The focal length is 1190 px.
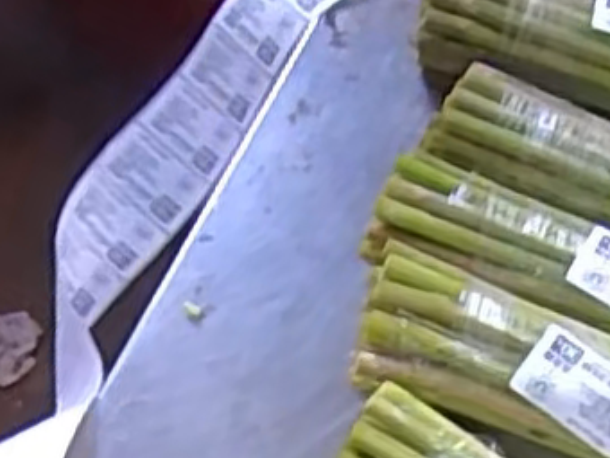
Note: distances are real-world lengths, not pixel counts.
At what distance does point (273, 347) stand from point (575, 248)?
0.132 metres

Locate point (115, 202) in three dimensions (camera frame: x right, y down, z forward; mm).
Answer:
(-95, -13, 613)

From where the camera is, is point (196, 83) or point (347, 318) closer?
point (347, 318)

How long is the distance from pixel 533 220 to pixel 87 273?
0.236 meters

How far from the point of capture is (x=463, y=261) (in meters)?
0.474

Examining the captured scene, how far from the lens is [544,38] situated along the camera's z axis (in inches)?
20.22

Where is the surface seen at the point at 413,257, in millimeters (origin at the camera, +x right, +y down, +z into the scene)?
(43, 11, 468)

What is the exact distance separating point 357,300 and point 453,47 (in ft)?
0.400

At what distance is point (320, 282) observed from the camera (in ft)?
1.664

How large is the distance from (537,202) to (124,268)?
0.225 meters

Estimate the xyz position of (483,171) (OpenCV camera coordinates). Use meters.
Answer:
(0.074, -0.024, 0.494)

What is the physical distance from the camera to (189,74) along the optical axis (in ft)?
2.042

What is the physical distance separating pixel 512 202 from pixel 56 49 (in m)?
1.068

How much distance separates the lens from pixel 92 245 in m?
0.601

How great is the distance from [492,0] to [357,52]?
75 mm

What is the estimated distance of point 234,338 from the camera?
0.505 m

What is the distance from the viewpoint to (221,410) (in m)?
0.488

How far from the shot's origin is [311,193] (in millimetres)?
526

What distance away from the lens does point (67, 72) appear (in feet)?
4.822

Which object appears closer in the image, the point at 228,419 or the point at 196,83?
the point at 228,419
